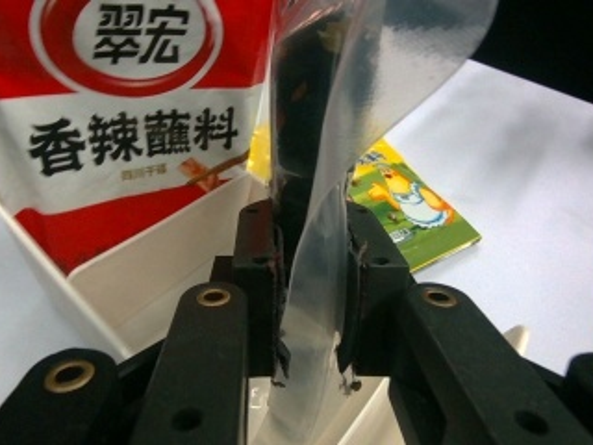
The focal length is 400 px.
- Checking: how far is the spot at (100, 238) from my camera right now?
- 22.2 centimeters
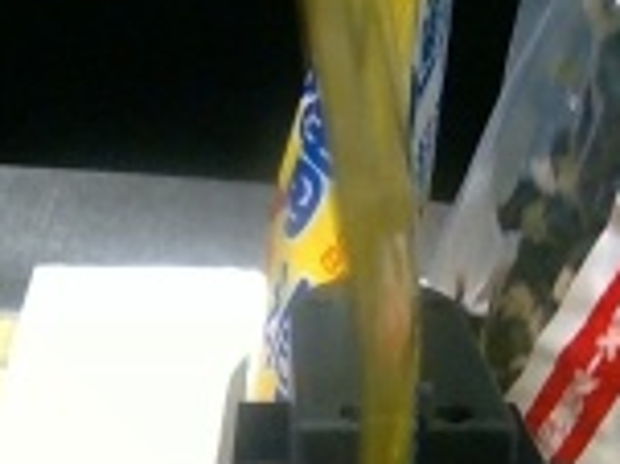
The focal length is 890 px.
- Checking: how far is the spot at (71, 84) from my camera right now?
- 117.6 centimeters
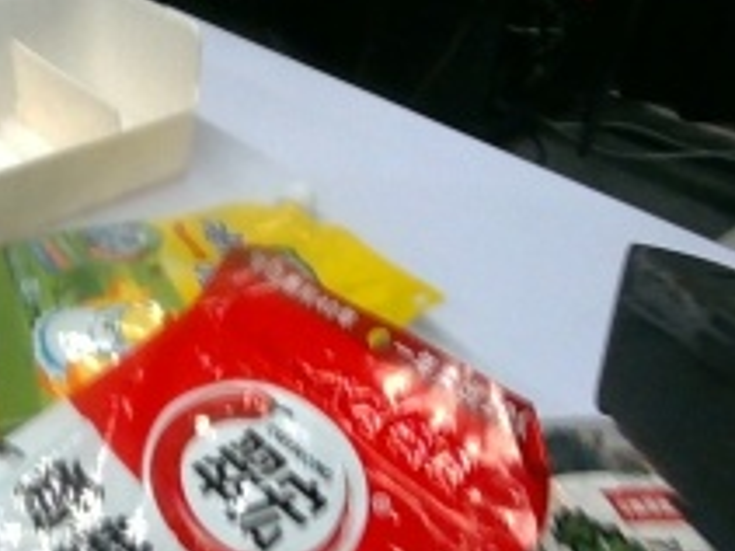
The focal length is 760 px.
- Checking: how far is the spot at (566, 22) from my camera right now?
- 194.9 centimeters
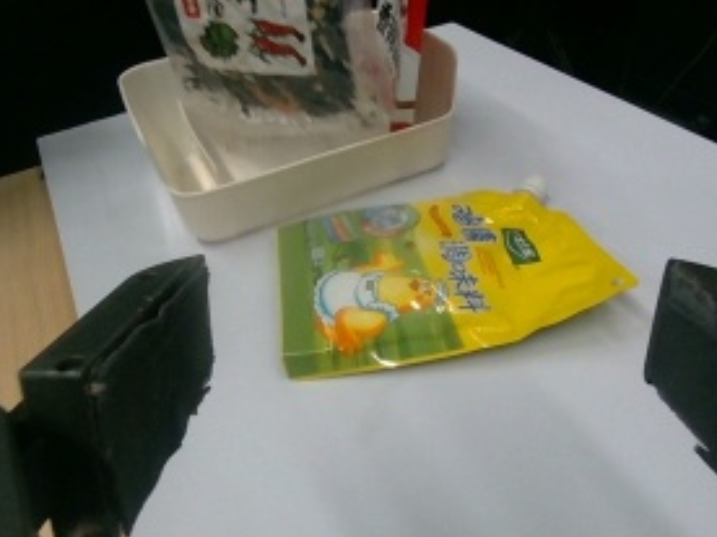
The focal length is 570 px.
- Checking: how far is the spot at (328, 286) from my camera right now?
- 34.0 centimeters
